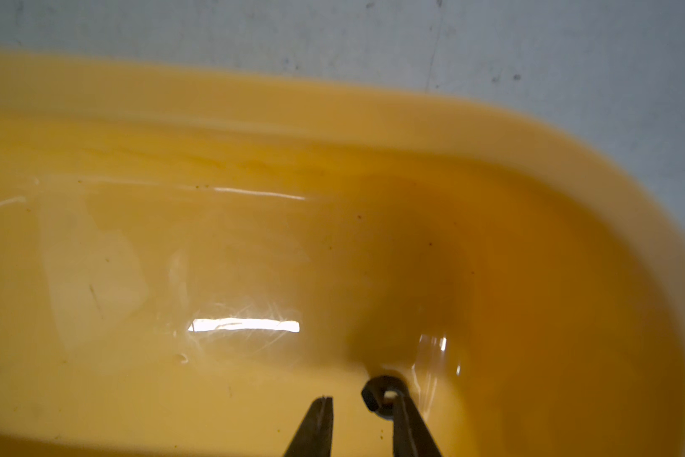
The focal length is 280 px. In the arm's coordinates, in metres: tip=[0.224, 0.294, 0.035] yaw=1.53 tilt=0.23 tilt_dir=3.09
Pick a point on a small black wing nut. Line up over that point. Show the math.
Small black wing nut: at (369, 395)
Where the gripper would land: (367, 379)
Error right in the picture ≈ 0.001 m
Error up in the picture ≈ -0.006 m
Picture right, in the arm's axes = (cos(yaw), sin(yaw)) = (cos(1.53), sin(1.53)) = (0.041, 0.999)
Picture up, in the arm's axes = (-sin(yaw), cos(yaw)) = (-0.999, 0.041)
Move = error right * picture right + error up * picture up = 0.001 * (0.041, 0.999) + (-0.006) * (-0.999, 0.041) = (0.006, 0.001) m
Target = tip + move = (0.224, 0.294) + (0.006, 0.001) = (0.230, 0.295) m
Length of the move = sqrt(0.006^2 + 0.001^2) = 0.006 m
Lined up before the move (within 0.02 m)? 0.006 < 0.02, so yes
